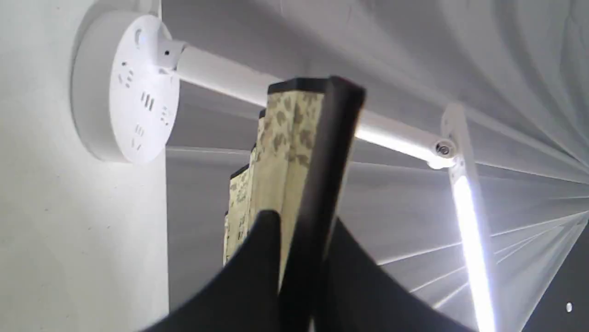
depth reading for the spot at pixel (102, 295): 41 cm
the spot at pixel (205, 262) farther than the spot at pixel (308, 282) by: 131 cm
camera depth of the spot at pixel (465, 201): 34 cm
depth reading for the spot at pixel (101, 275): 41 cm
direct distance the spot at pixel (586, 100)–the spot at pixel (102, 295): 138 cm
dist the spot at pixel (465, 201) to the spot at pixel (205, 262): 120 cm
